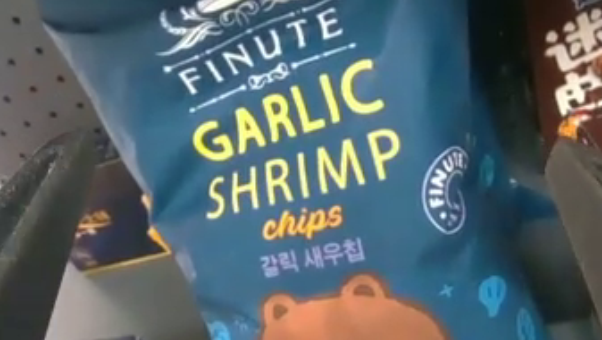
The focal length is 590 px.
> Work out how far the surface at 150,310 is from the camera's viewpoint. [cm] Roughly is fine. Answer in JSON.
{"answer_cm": 45}
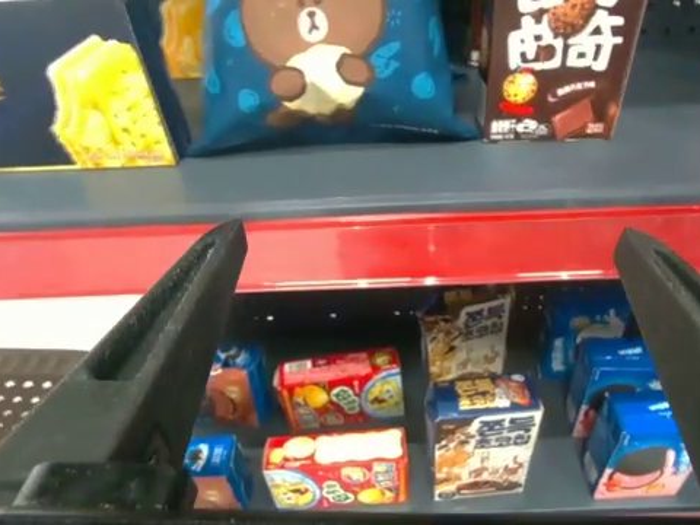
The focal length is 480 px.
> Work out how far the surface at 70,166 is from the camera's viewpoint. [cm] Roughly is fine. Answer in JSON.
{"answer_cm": 36}
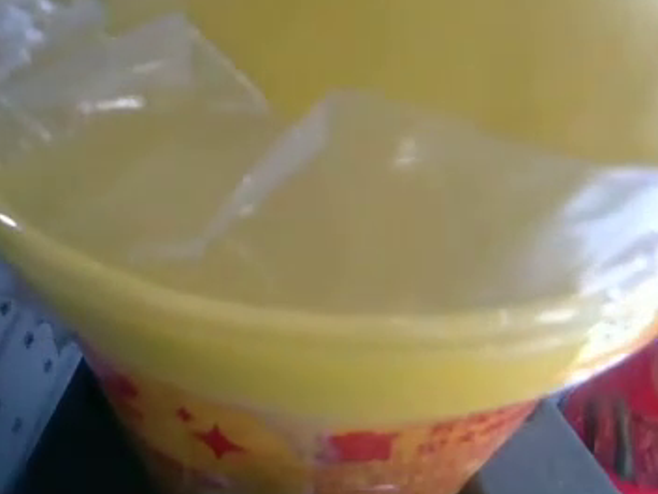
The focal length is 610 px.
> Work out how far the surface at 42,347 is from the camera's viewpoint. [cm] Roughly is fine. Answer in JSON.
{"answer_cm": 20}
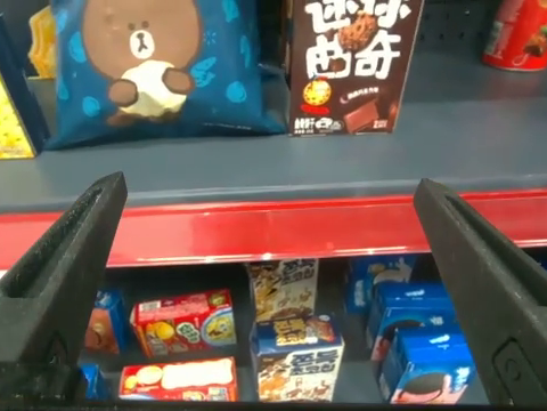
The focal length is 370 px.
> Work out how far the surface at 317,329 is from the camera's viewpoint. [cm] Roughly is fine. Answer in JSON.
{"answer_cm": 47}
